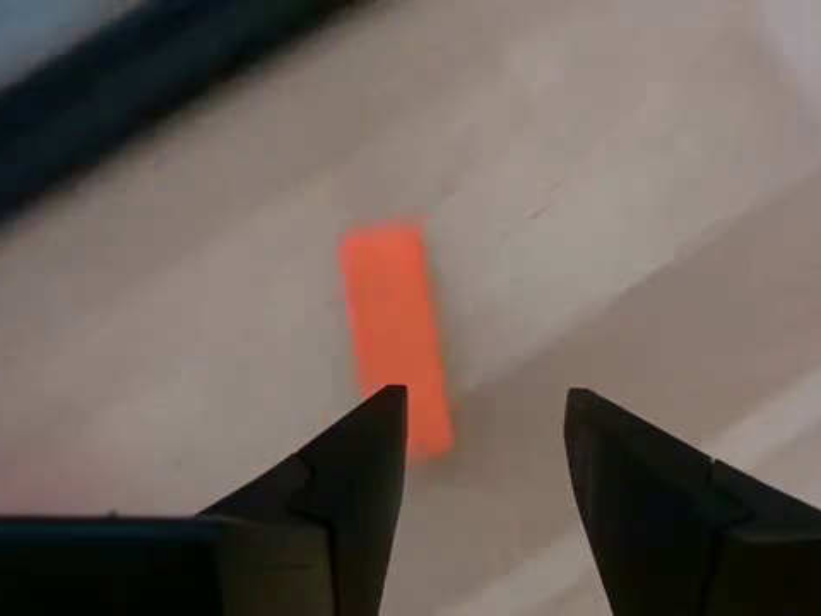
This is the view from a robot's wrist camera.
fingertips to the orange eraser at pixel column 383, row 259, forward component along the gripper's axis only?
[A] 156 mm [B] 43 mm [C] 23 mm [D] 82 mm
B
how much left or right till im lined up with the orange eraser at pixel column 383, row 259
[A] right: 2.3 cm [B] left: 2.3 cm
B
